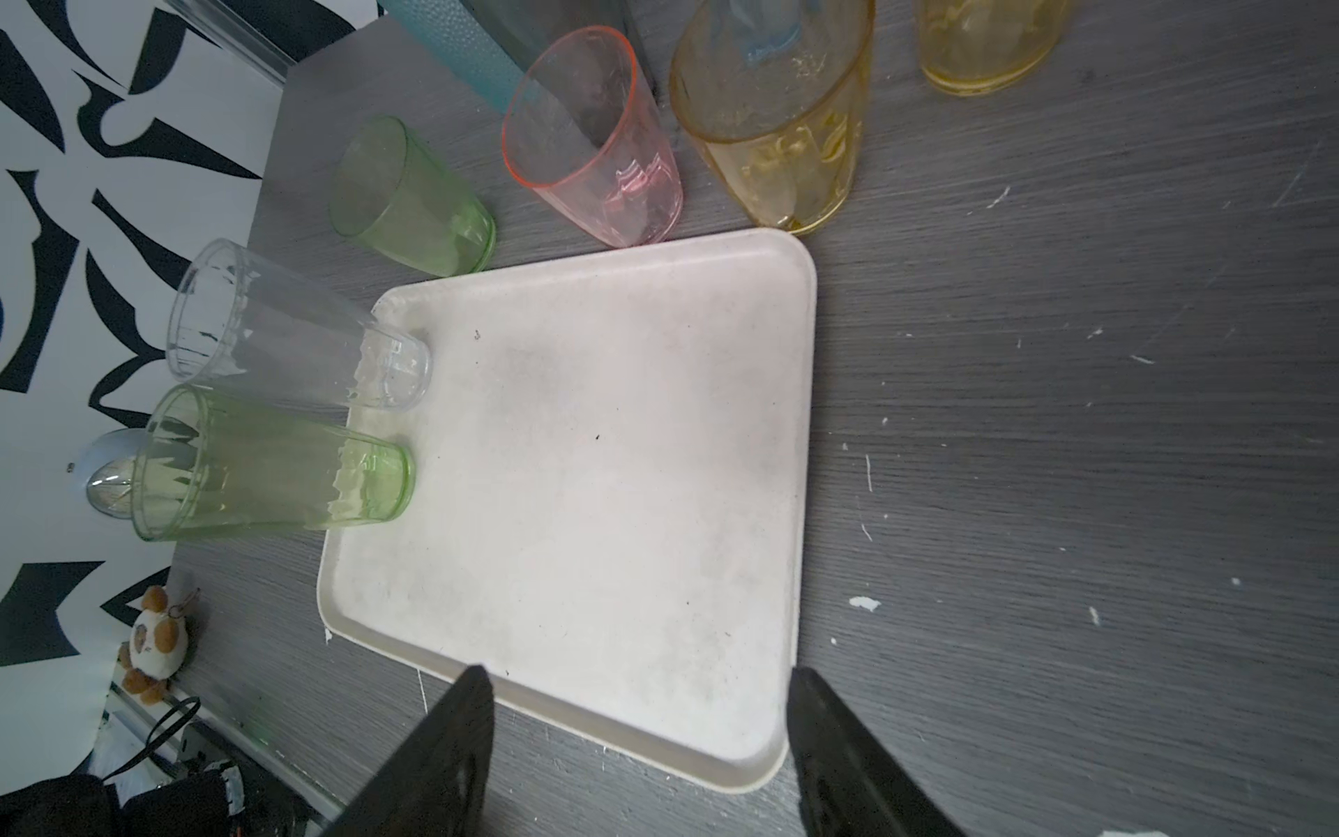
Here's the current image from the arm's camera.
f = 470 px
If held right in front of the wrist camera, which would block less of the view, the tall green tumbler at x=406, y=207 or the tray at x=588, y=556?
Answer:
the tall green tumbler
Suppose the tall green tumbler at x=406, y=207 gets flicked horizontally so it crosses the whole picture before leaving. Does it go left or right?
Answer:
right
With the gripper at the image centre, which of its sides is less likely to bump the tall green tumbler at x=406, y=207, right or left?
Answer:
right
